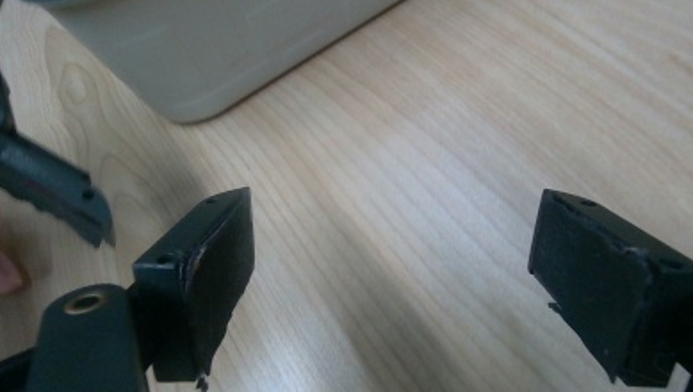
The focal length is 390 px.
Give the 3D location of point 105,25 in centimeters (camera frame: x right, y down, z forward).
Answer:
(-8.5, -6.0, 13.8)

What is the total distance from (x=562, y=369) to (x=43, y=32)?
356 millimetres

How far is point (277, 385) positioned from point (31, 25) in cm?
31.4

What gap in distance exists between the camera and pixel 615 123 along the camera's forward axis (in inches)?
5.79

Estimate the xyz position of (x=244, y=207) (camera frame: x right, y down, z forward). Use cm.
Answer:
(-2.2, 0.3, 8.6)

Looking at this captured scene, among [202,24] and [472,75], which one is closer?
[202,24]

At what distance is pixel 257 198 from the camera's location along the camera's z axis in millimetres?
164

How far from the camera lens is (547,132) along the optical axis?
0.496 ft

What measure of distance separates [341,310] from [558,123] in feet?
0.367

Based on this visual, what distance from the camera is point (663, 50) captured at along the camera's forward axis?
15.9 centimetres

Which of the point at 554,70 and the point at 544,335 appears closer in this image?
the point at 544,335

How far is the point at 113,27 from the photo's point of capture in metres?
0.139

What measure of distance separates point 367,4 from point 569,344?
17.2cm

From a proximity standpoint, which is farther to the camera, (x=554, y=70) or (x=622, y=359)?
(x=554, y=70)

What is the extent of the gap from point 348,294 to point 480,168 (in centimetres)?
7.0

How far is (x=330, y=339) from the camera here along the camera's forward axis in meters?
0.130

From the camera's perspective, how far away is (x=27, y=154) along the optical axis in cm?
11.5

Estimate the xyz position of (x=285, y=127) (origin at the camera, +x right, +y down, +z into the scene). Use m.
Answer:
(-0.028, -0.032, 0.181)

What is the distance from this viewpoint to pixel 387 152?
0.532 ft

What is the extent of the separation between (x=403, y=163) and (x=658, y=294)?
10.6 centimetres

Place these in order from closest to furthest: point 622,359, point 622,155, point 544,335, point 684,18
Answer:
1. point 622,359
2. point 544,335
3. point 622,155
4. point 684,18

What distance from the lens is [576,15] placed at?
179mm

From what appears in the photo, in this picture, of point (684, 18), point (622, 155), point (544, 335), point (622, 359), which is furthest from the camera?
point (684, 18)
